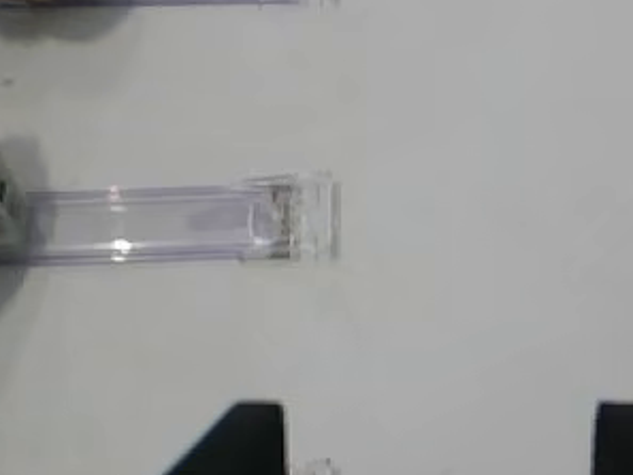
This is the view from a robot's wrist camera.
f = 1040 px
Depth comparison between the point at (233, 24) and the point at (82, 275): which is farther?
The point at (233, 24).
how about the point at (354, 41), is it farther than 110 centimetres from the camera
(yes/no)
No.
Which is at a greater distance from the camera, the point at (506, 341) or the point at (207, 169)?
The point at (207, 169).
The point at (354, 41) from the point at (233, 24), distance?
5.7 centimetres.
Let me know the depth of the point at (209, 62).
47.2 centimetres.
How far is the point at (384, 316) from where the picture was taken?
38.1 centimetres.
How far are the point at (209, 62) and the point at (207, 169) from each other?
6.4 centimetres.
